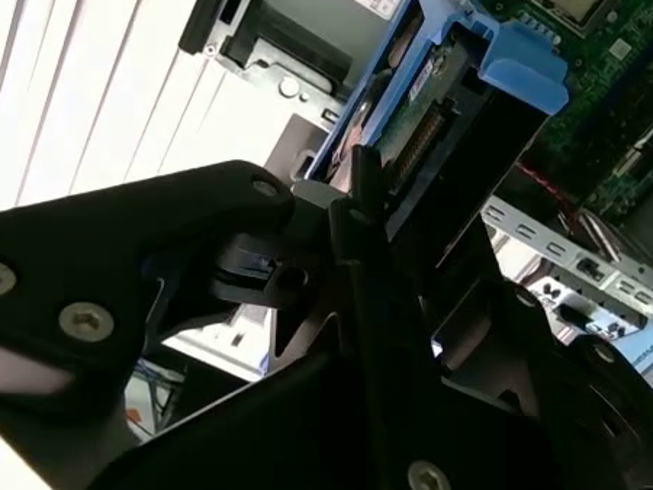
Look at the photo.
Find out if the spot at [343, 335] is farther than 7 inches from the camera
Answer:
No
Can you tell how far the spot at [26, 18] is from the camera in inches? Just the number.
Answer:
18.0
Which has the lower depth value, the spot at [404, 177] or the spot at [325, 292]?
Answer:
spot at [325, 292]
